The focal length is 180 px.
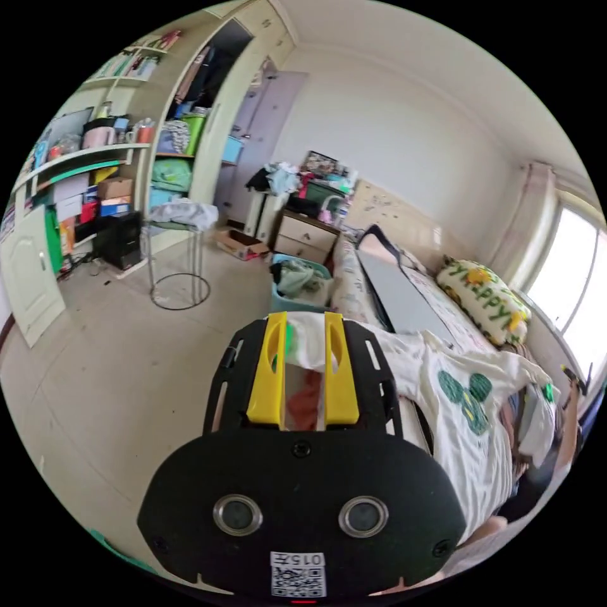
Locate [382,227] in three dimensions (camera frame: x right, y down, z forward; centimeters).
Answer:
(86.0, -92.3, 178.1)

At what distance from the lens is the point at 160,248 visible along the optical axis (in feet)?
3.924

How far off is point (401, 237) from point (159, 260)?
2445mm

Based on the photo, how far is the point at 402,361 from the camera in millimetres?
405

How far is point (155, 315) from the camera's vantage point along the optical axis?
780mm

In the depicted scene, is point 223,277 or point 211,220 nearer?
point 211,220

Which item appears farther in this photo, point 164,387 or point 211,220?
point 211,220

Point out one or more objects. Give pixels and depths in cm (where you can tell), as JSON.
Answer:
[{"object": "bed", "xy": [346, 286], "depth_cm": 74.0}, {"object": "printed pillow", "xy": [485, 298]}, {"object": "metal stool", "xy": [178, 253], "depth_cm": 129.6}, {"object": "white long sleeve", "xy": [471, 417]}]

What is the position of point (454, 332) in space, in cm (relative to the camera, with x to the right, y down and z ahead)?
(81.3, 12.4, 76.9)

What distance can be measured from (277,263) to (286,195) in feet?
3.009

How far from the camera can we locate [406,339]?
0.480 meters

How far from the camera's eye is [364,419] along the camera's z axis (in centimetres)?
5.9

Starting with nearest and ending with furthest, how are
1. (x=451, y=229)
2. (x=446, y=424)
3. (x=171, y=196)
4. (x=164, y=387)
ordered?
(x=446, y=424) < (x=164, y=387) < (x=171, y=196) < (x=451, y=229)

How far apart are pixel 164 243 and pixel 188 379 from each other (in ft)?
4.329

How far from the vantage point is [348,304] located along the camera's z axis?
62.4 cm

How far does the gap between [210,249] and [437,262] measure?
262.0cm

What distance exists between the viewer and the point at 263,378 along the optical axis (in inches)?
2.95

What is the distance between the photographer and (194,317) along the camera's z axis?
887 millimetres
